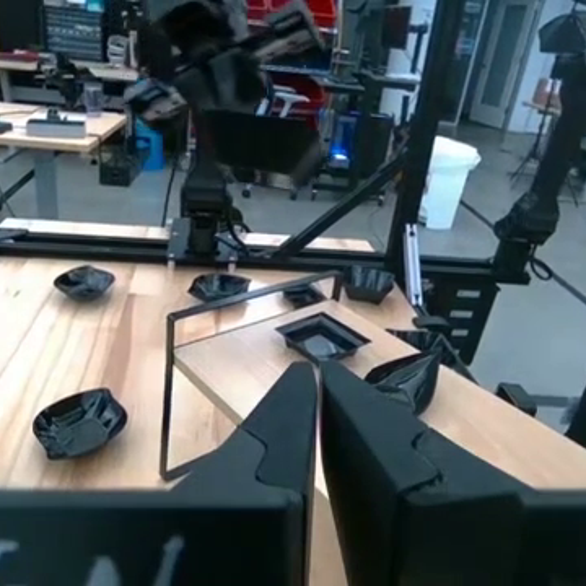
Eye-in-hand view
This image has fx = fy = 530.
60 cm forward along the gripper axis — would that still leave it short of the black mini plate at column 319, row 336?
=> no
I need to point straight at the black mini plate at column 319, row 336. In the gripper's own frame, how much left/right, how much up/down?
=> 3.2 cm to the right / 14.0 cm down
